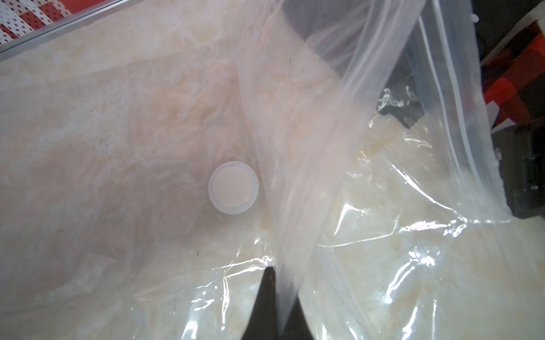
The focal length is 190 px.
The image puts the large glossy vacuum bag at pixel column 368, row 206 at a depth of 20.7 cm.
From the lens, the surface at column 264, row 246 is about 20.5 cm away.
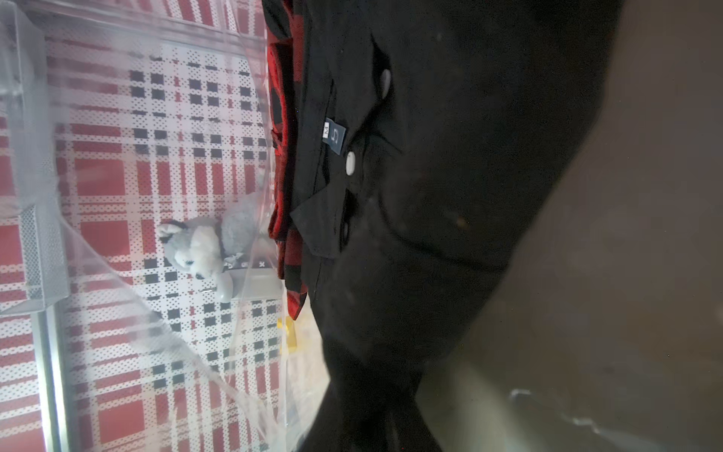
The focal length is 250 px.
The image puts the surface at column 156, row 103 at a depth of 54.5 cm.
From the lens, the surface at column 118, row 309 is about 53.2 cm away.
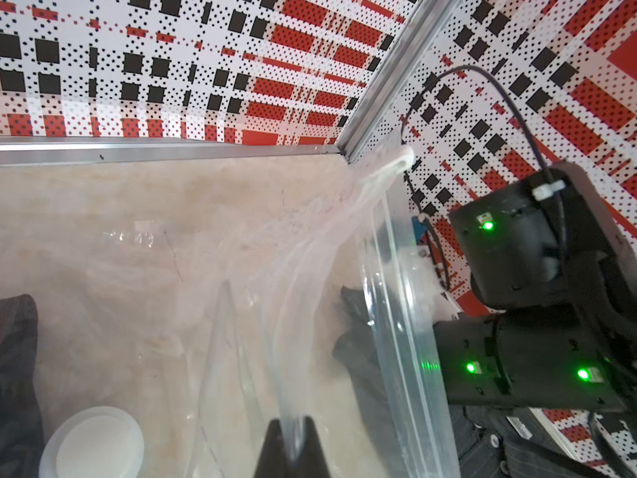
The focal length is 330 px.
The image puts the surface at column 492, row 181 at a depth of 52.2 cm.
From the lens, the surface at column 447, row 105 is about 54.7 cm away.
